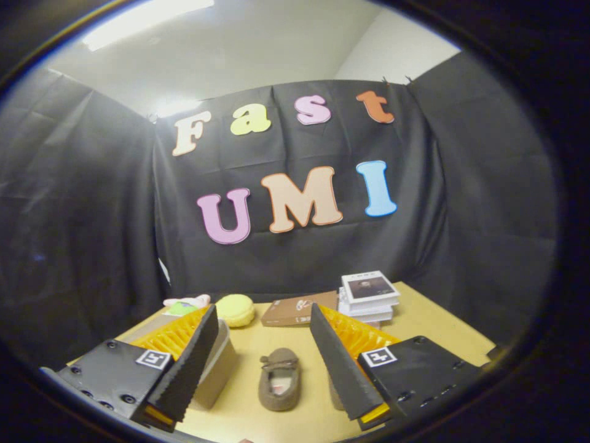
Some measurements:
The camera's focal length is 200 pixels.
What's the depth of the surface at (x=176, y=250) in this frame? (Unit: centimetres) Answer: 101.0 centimetres.
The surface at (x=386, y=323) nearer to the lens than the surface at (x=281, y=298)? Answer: Yep.
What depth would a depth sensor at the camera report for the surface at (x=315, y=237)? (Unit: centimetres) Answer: 96.8 centimetres.
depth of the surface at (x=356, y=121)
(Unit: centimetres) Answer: 94.2 centimetres.
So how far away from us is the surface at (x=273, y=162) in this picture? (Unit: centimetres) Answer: 96.1 centimetres.
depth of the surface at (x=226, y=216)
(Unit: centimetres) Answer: 97.8 centimetres.
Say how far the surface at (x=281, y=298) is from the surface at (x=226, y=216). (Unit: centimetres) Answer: 57.0 centimetres.
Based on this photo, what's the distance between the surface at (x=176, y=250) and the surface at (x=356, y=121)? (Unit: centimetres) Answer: 131.1 centimetres.
